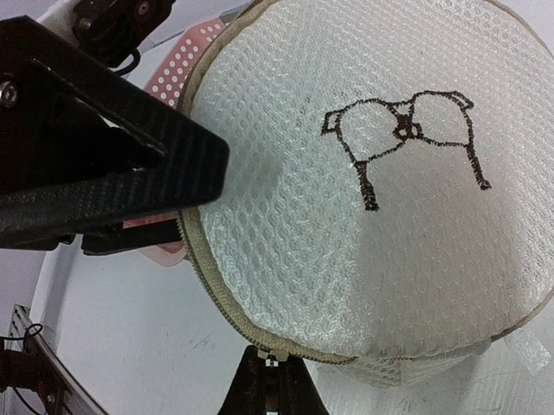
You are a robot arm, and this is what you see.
Which one's further back, the spot at [247, 85] or the spot at [386, 165]? spot at [247, 85]
Distance of the black bra drawing located at [402, 143] from the lens? [centimetres] Leave out the unit. 8.7
Compute the depth of the spot at [73, 274] in camera coordinates. [centimetres] Leave out the unit. 40.7
Now determine: the spot at [325, 192] or the spot at [114, 294], which is farther from the camera? spot at [114, 294]
How far from the camera would you say the spot at [430, 19] is? [centimetres] Leave out the unit. 9.6
I'd like the distance from the camera to the spot at [447, 108]. [centimetres] Leave out the unit. 8.6
